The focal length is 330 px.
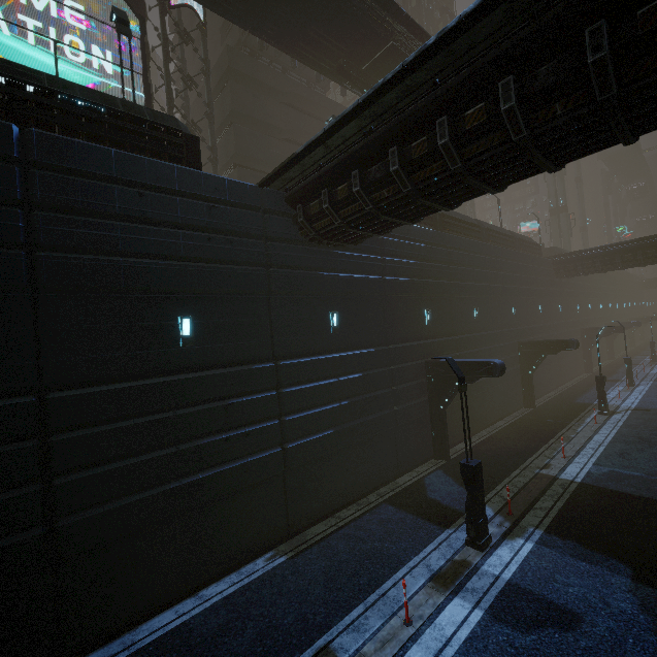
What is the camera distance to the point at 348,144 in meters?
9.56

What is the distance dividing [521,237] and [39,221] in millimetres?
31505

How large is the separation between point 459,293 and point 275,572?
1634cm

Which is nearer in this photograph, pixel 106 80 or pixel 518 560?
pixel 518 560

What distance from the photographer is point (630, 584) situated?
803 cm

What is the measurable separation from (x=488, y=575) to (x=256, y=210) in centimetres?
1269

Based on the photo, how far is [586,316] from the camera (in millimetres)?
39202

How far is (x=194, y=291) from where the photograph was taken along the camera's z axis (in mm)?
9542

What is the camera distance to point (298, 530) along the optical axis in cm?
1146

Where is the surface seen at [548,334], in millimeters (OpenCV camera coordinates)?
(19515, 535, 29340)

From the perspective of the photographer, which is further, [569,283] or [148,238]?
[569,283]

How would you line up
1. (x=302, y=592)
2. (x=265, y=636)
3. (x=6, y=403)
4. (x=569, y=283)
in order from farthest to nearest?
(x=569, y=283)
(x=302, y=592)
(x=265, y=636)
(x=6, y=403)

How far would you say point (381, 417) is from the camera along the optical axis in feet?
46.7

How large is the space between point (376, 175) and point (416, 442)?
12.4 metres

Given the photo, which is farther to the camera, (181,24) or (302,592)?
(181,24)

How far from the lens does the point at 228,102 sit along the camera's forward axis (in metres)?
22.9

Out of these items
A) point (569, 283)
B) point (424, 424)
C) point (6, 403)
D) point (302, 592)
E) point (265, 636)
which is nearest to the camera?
point (6, 403)

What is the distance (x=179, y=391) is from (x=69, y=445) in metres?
2.55

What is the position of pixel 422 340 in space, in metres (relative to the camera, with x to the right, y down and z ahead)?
(4.88, 0.63, 17.16)

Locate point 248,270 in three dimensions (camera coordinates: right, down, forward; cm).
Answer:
(-259, -186, 1062)

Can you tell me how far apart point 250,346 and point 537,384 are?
85.8 feet

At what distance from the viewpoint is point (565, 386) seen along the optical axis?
30.5 metres

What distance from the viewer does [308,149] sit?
377 inches
